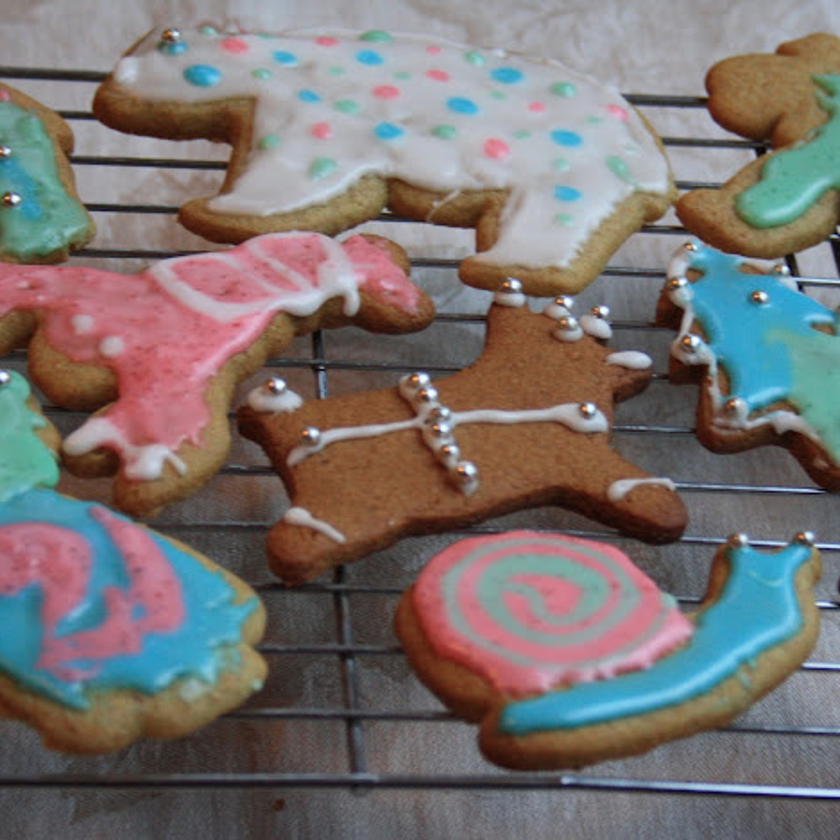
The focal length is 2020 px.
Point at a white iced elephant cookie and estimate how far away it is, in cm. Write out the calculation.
Location: (400, 145)
Edge pixels: (104, 86), (674, 194)
Size in the image = √((674 − 104)² + (194 − 86)²) = 580 px
Physical size ≈ 10.0 cm
Distance = focal length × physical size / size in the image = 2020 × 10.0 / 580 = 34.8 cm
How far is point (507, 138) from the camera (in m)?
0.350
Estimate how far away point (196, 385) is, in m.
0.309
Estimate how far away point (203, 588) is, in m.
0.284
